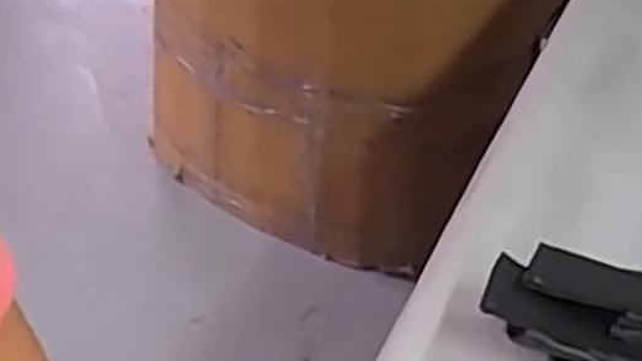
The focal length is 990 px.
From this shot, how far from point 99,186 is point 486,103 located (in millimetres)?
842

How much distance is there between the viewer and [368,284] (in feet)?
5.585

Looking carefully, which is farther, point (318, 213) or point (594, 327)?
point (318, 213)

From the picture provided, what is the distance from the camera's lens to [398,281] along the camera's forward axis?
67.38 inches

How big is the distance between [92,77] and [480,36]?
1036 mm

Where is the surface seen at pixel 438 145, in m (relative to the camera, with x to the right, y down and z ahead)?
(0.184, -0.056, 1.546)

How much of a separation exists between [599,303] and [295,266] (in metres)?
1.269

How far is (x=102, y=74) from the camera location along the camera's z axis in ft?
7.345

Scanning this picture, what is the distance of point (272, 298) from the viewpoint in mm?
1683

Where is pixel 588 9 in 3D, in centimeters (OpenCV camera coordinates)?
(28.0, -18.0, 102.3)

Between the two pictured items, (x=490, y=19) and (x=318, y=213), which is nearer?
(x=490, y=19)

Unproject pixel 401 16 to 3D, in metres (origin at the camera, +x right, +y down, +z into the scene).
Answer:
(0.121, -0.247, 1.470)

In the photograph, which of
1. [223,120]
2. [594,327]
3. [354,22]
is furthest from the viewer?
[223,120]

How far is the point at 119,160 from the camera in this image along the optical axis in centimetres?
201.3

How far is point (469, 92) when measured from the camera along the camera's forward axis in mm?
1515

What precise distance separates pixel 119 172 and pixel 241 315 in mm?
496

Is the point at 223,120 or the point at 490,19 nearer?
the point at 490,19

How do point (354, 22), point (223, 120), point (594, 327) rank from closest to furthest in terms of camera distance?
point (594, 327) < point (354, 22) < point (223, 120)

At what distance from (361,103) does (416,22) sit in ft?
0.532

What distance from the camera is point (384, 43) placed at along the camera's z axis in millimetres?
1506

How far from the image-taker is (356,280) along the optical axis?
1.709 metres

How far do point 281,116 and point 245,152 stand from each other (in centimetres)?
13.2

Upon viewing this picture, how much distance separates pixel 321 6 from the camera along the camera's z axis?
1522mm
